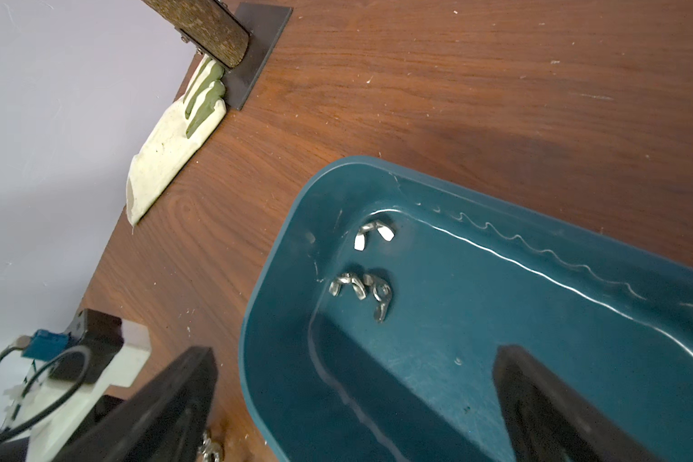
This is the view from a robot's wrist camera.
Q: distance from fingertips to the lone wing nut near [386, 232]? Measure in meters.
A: I'd put it at 0.146 meters.
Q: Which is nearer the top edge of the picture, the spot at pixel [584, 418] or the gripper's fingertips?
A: The gripper's fingertips are nearer the top of the picture than the spot at pixel [584, 418].
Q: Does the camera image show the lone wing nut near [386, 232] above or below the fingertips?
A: The lone wing nut near [386, 232] appears above the fingertips in the camera image.
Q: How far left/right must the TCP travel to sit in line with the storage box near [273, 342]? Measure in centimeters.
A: Close to 5.0 centimeters left.
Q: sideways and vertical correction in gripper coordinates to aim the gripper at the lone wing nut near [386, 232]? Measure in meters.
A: Shift 0.034 meters right and 0.044 meters down.
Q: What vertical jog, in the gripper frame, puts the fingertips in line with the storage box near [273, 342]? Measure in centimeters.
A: Shift 10.4 centimeters down.
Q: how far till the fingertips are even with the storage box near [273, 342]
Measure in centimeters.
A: Approx. 9.0 centimeters.
